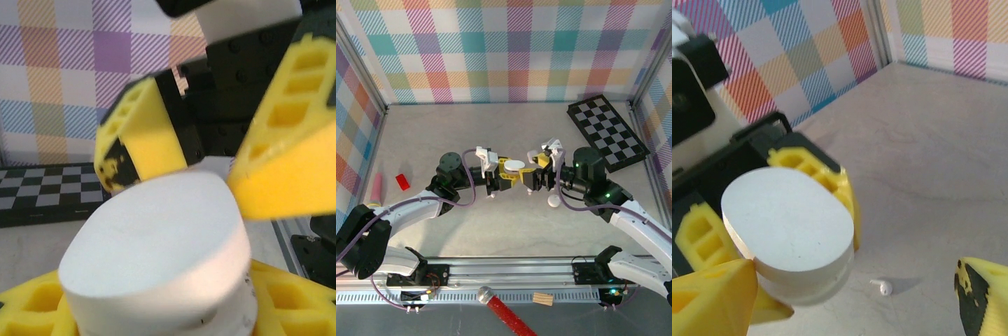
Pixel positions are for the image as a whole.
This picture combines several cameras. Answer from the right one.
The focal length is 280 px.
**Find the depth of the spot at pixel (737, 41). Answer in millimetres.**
640 mm

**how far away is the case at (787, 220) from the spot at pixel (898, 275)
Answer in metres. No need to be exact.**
0.31 m

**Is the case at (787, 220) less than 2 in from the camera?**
no

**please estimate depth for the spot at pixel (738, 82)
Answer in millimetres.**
677 mm

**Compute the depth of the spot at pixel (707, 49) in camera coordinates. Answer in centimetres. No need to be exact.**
13 cm

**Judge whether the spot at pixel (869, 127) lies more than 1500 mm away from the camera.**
no

